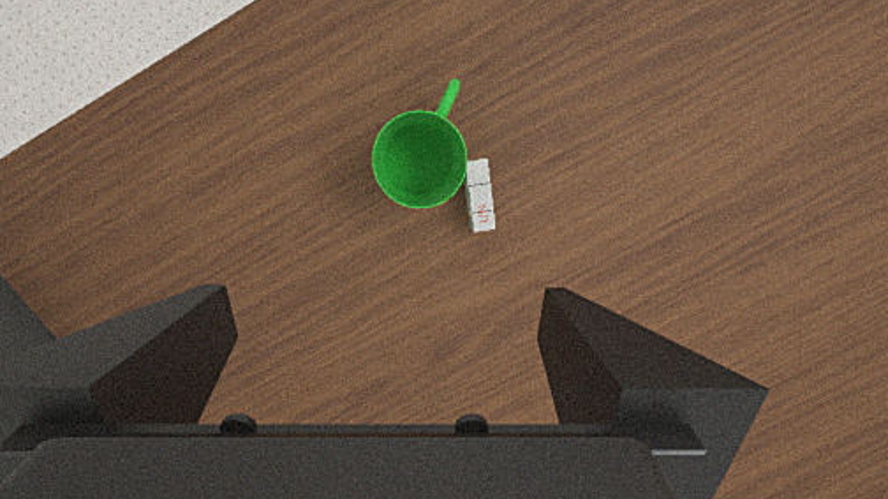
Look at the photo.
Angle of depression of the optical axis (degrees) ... 77 degrees
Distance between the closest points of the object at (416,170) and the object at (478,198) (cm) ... 0.8 centimetres
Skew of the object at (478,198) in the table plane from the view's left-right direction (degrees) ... 82 degrees
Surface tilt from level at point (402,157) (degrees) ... 0 degrees
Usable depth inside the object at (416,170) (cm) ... 9.9 centimetres
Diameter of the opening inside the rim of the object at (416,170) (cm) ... 7.9 centimetres
